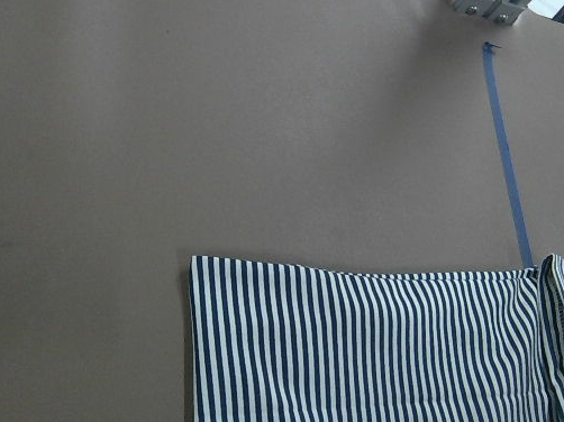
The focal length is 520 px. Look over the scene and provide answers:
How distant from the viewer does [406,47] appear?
440mm

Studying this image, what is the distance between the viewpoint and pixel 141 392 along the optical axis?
10.85 inches

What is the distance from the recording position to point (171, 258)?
1.011ft

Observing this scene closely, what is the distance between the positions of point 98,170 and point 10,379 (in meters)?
0.124

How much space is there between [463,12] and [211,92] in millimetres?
262

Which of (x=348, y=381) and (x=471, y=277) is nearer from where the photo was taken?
(x=348, y=381)

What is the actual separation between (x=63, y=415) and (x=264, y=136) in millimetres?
208

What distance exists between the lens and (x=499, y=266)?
0.384 meters

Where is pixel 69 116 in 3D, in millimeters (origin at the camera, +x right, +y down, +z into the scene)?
(-130, -58, 321)

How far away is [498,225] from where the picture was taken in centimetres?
39.8

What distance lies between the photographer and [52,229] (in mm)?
293

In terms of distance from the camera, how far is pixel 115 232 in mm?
303

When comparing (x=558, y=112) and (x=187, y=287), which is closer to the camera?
(x=187, y=287)

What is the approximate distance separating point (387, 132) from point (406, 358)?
0.549 feet

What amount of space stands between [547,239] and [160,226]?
0.977ft

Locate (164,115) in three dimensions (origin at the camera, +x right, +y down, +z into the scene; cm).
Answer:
(-7.7, -6.3, 34.3)

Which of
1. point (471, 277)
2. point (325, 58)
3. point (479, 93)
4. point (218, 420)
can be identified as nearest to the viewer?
point (218, 420)

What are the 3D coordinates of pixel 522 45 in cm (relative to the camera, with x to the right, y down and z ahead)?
(22.7, -15.6, 49.0)

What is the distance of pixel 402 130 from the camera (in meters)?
0.403

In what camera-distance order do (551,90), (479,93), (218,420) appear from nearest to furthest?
(218,420), (479,93), (551,90)

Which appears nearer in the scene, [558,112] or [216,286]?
[216,286]

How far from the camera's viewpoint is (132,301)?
29.2cm

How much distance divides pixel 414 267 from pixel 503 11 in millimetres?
269
